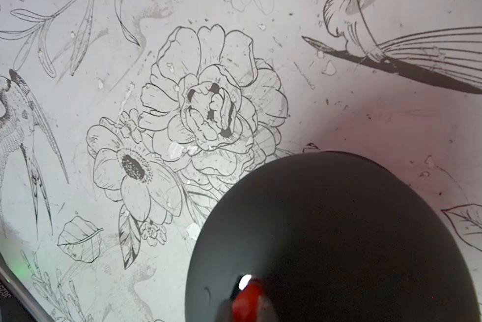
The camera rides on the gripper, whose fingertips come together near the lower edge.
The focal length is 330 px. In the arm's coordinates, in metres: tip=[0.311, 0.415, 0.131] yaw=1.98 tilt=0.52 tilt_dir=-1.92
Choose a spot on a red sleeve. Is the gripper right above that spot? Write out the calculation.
Red sleeve: at (247, 317)
Going straight down, the gripper lands at: (257, 299)
Error right in the picture ~ 0.003 m
Error up in the picture ~ 0.003 m
Picture right, in the arm's axes = (cos(yaw), sin(yaw)) = (cos(1.98), sin(1.98)) = (-0.398, 0.917)
Picture up, in the arm's axes = (-sin(yaw), cos(yaw)) = (-0.917, -0.398)
Move = error right * picture right + error up * picture up = 0.003 * (-0.398, 0.917) + 0.003 * (-0.917, -0.398) = (-0.004, 0.002) m
Goal = tip + move = (0.311, 0.415) + (-0.004, 0.002) = (0.307, 0.417) m
Length of the move = sqrt((-0.004)**2 + 0.002**2) = 0.004 m
Lined up (within 0.02 m)? 0.004 < 0.02, so yes
